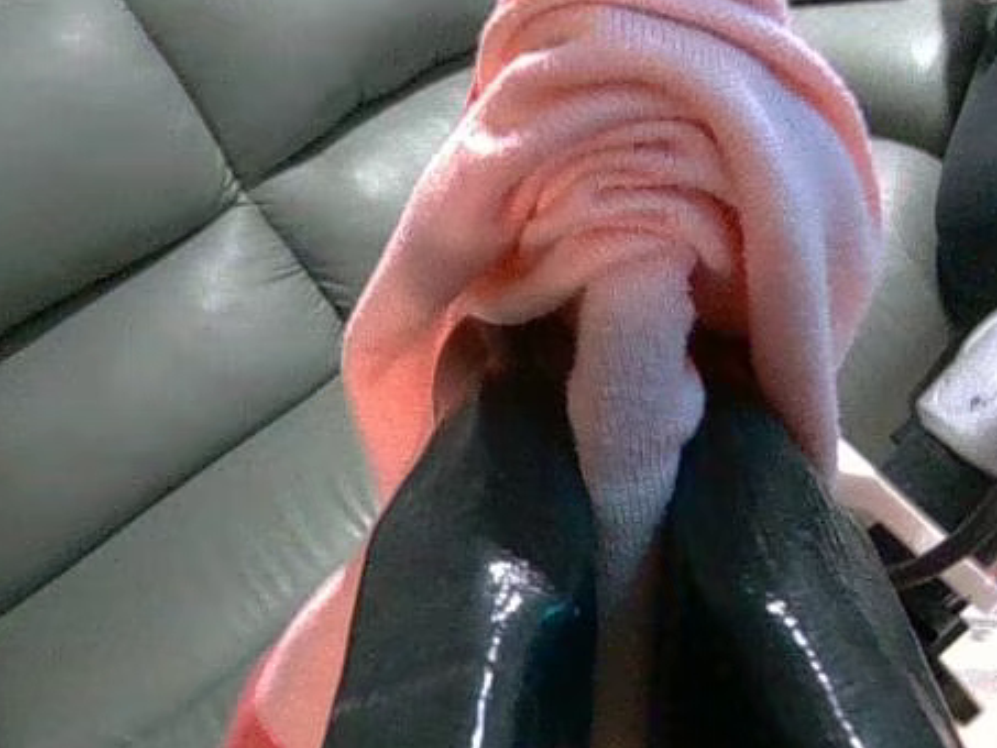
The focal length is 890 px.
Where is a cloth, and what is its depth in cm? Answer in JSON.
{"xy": [654, 168], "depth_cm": 7.2}
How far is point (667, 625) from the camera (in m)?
0.063
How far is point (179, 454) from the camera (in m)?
0.950
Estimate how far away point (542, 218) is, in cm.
7.4
